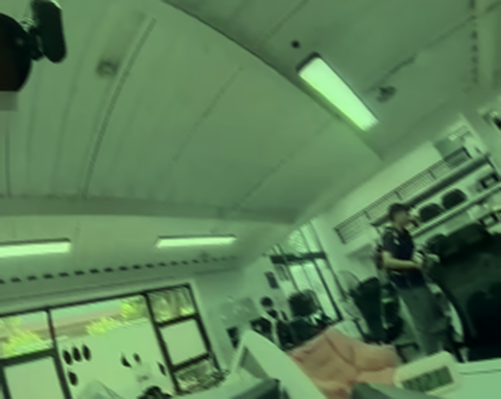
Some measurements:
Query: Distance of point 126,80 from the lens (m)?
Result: 1.74 m
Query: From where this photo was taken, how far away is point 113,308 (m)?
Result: 3.80 m
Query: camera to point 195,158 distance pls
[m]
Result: 2.65 m
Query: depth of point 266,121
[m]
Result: 2.50 m
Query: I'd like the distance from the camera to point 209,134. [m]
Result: 2.44 m
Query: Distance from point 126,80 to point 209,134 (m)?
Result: 0.90 m
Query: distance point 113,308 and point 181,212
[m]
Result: 2.24 m
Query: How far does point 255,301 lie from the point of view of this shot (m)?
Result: 4.61 m
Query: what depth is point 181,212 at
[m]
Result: 3.18 m
